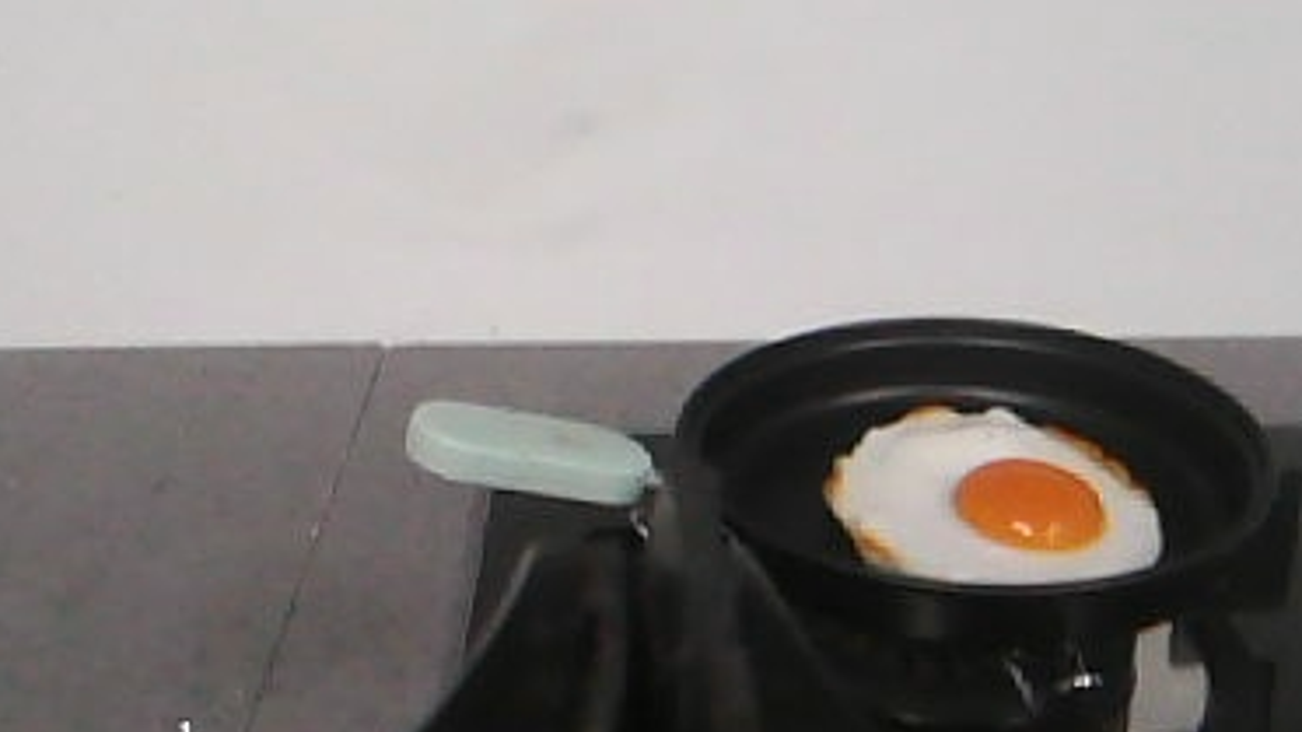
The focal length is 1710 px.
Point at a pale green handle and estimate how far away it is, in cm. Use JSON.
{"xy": [509, 450], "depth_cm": 43.0}
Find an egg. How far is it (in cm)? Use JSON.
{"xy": [946, 495], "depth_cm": 48.0}
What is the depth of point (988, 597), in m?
0.412
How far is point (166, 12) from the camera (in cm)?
72.7
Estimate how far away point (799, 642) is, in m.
0.105
